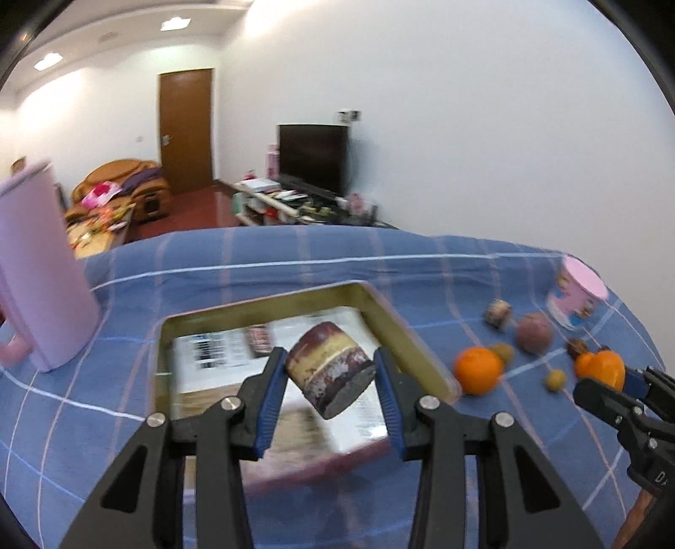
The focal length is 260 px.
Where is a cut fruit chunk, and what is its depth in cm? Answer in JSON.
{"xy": [331, 368], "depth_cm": 9.7}
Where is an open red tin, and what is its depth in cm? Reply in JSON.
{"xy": [395, 323], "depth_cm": 21.5}
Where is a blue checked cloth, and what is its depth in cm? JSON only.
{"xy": [380, 254], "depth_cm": 30.4}
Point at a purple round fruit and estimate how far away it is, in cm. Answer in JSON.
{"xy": [534, 334], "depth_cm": 22.3}
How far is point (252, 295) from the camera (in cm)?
27.0
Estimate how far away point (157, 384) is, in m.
0.14
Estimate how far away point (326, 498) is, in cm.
12.8
